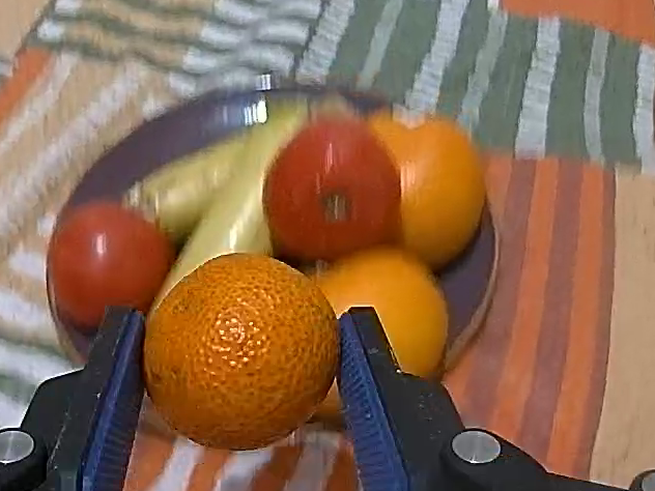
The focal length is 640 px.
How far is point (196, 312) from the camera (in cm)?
11.0
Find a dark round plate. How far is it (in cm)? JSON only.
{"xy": [204, 118], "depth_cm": 32.6}
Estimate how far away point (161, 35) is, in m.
0.407
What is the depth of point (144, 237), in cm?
24.2
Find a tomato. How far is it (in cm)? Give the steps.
Pixel: (107, 254)
Endpoints: (73, 325), (131, 210)
Apparent size = √((131 - 73)² + (325 - 210)²) = 129 px
True size ≈ 5.1 cm
Depth = focal length × true size / apparent size = 640 × 5.1 / 129 = 25.3 cm
